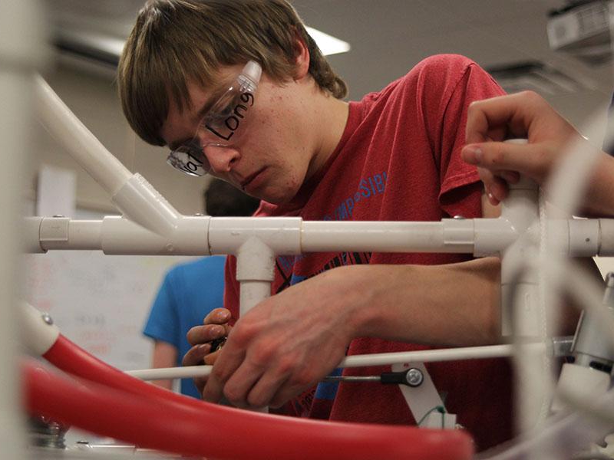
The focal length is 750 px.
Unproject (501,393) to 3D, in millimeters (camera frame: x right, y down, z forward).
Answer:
(268, 225, 1031)

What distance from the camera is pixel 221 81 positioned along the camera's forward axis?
113 centimetres

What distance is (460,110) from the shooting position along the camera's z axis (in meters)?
1.04

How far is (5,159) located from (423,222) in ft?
1.87

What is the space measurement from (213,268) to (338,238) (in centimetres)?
138

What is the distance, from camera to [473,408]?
1011mm

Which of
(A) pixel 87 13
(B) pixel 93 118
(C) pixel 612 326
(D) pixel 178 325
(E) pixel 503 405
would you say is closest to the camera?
(C) pixel 612 326

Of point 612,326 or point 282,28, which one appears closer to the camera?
point 612,326

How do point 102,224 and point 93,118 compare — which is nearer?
point 102,224

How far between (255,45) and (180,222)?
1.42 feet

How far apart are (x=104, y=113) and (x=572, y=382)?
4.19m

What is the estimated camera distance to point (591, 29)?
0.85 m

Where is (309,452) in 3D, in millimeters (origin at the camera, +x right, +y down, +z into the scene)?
(1, 100, 338)

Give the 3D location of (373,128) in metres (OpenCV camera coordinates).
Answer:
(0.11, -0.17, 1.23)

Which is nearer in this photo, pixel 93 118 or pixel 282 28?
pixel 282 28

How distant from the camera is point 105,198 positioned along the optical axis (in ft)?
14.4

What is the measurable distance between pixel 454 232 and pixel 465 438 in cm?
44

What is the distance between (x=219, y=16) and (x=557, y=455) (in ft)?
3.06

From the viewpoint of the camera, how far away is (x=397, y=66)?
4338mm

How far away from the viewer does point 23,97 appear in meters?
0.27

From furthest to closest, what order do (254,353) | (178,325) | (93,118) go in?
(93,118), (178,325), (254,353)

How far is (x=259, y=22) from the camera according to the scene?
1.21 m

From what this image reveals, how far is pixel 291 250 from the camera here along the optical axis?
0.81 meters
